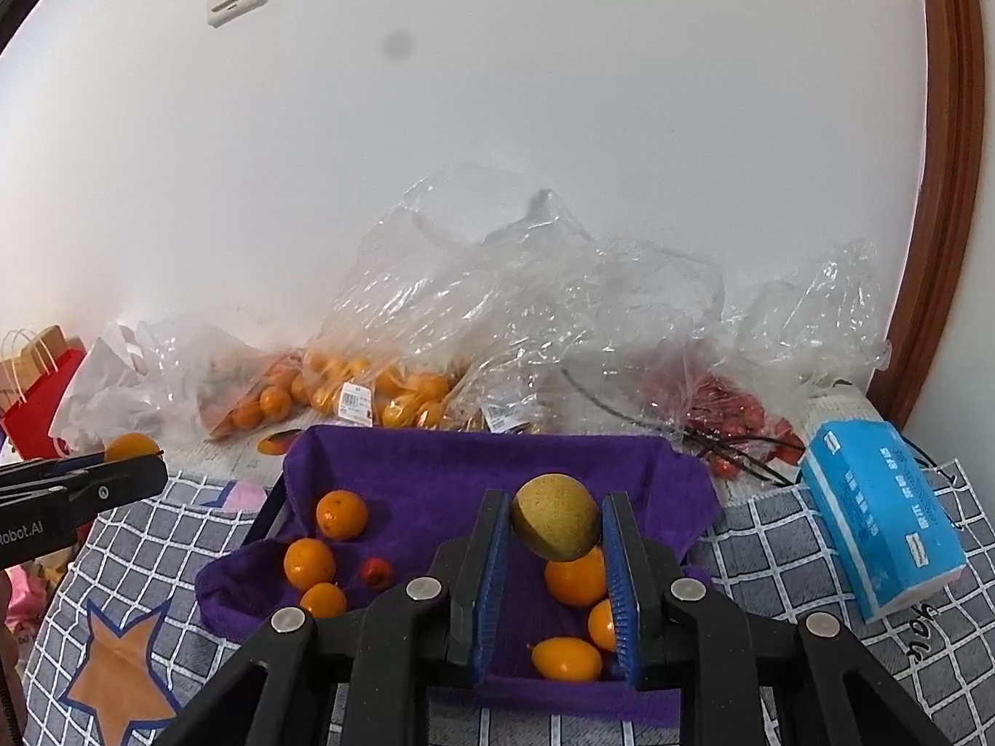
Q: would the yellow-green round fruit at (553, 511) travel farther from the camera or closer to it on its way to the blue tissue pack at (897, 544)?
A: farther
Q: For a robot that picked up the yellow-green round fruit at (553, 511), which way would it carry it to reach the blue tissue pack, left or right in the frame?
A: right
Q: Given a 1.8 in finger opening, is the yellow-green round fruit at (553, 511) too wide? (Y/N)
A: N
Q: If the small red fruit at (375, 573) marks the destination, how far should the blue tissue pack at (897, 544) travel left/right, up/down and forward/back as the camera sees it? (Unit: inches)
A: 13.8 in to the left, then 1.0 in down, then 2.1 in forward
